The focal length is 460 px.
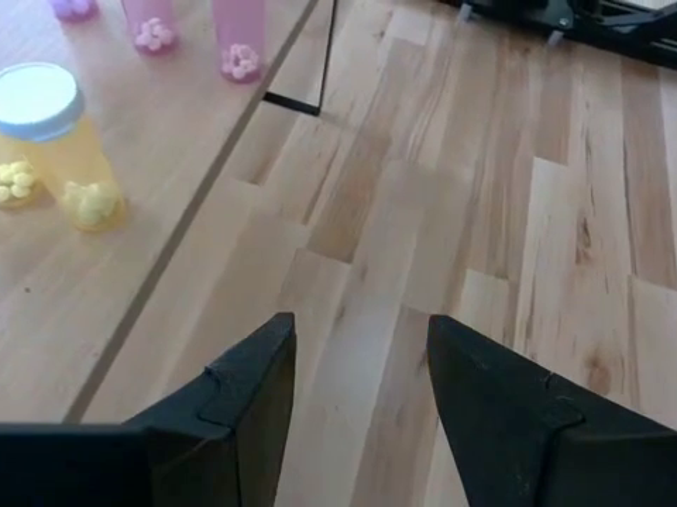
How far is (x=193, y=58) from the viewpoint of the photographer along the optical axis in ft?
0.761

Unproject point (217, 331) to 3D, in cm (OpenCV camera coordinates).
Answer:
(-8.4, 5.4, 31.5)

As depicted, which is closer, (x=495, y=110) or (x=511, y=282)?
(x=511, y=282)

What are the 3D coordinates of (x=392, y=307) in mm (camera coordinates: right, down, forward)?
(40, 40, 341)

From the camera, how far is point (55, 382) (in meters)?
0.150

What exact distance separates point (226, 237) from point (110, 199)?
0.179 m

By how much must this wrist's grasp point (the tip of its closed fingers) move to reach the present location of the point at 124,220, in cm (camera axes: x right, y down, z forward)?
(-9.4, -3.3, 7.2)

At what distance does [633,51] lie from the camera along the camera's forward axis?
525 mm

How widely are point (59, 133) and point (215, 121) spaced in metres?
0.088

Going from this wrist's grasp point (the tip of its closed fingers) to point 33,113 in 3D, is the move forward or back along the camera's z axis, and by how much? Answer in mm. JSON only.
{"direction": "forward", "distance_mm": 18}

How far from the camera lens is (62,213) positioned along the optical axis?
18.0 cm

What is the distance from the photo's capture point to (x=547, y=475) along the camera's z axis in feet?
0.202

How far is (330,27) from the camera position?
469 millimetres

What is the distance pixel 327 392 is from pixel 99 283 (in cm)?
18.0

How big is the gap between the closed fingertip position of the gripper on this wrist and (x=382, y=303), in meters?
0.234

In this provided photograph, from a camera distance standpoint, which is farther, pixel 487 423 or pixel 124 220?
pixel 124 220

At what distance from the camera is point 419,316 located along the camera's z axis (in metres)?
0.341

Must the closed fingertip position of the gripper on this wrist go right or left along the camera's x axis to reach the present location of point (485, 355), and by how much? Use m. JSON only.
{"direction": "right", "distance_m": 0.019}

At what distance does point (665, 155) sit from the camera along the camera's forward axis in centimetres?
45.8

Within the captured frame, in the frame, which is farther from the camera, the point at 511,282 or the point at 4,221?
the point at 511,282

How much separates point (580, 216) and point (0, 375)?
423 millimetres

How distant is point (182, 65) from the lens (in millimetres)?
228

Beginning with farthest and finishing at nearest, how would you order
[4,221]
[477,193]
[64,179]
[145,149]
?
[477,193] → [145,149] → [4,221] → [64,179]

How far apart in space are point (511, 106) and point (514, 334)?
0.810ft

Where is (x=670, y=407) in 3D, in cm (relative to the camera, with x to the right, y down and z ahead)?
(23.9, 11.1, 33.0)

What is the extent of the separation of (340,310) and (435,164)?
0.170 meters

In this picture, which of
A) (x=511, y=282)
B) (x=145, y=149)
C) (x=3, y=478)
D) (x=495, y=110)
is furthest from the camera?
(x=495, y=110)
